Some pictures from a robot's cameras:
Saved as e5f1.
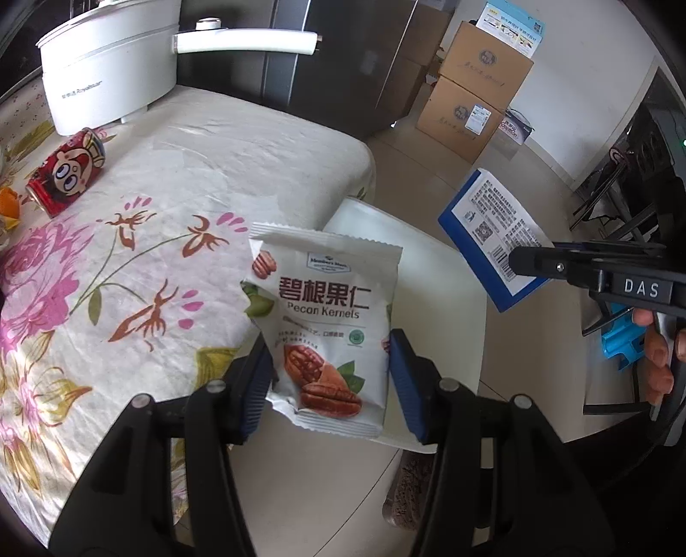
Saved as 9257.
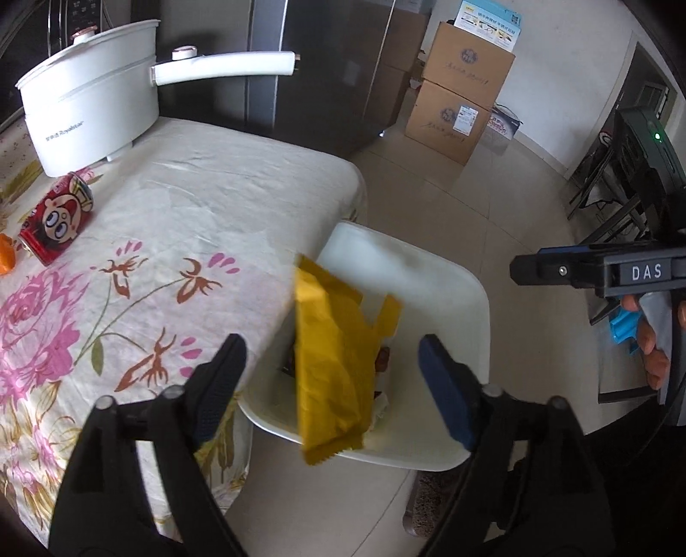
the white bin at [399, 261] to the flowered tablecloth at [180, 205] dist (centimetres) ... 24
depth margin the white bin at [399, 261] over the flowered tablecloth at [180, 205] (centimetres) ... 10
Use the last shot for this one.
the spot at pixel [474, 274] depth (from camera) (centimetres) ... 65
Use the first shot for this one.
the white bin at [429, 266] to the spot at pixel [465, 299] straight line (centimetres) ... 6
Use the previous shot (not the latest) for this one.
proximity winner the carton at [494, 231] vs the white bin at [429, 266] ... carton
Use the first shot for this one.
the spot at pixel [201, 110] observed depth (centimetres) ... 26
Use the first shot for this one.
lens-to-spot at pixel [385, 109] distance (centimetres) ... 76
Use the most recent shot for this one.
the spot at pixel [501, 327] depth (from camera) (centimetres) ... 57
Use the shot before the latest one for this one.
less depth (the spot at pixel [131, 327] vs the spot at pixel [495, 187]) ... spot at pixel [131, 327]
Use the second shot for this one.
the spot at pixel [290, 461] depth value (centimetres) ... 34
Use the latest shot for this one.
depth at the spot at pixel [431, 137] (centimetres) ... 101
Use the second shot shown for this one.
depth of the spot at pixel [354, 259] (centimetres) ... 32
